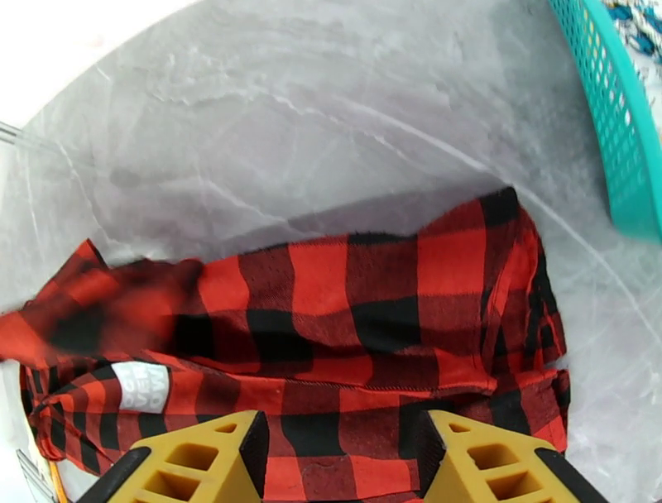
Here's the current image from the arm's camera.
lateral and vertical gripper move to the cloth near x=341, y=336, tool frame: left by 1 millimetre and down by 49 millimetres
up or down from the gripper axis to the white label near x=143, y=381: down
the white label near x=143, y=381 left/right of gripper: left
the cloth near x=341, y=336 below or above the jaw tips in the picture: above
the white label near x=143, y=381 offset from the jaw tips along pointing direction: 117 millimetres
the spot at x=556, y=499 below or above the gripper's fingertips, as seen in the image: below
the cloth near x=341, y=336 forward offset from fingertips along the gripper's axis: 97 millimetres
